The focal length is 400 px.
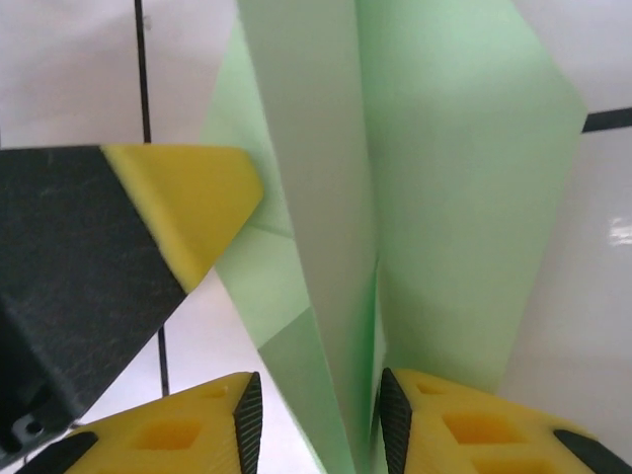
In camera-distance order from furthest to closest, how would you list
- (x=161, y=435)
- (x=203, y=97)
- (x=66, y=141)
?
(x=66, y=141) > (x=203, y=97) > (x=161, y=435)

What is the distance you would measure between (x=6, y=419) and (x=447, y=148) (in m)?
0.113

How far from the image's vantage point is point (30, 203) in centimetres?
7.6

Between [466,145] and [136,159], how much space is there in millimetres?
72

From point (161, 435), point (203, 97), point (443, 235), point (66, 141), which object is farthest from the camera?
point (66, 141)

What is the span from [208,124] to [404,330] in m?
0.087

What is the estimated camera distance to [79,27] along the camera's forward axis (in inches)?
6.18

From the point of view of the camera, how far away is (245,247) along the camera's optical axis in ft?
0.403

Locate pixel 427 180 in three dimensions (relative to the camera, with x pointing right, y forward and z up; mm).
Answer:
(26, 95, 13)

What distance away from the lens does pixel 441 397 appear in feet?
0.241

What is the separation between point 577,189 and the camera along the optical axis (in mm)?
86

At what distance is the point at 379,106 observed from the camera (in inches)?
3.87

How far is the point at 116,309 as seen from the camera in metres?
0.082

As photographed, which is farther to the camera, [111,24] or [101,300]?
[111,24]

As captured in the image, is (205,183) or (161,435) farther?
(205,183)

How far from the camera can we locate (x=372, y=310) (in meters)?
0.097

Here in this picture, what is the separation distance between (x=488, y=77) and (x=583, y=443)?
73 millimetres

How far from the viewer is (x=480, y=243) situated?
0.092 meters

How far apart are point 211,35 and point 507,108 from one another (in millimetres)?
93

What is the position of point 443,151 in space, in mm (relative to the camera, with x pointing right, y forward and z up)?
(29, 93, 20)

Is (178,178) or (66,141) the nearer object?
(178,178)

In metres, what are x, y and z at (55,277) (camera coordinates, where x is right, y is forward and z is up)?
(-0.052, 0.078, -0.008)

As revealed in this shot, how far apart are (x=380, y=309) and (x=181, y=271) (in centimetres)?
5.0
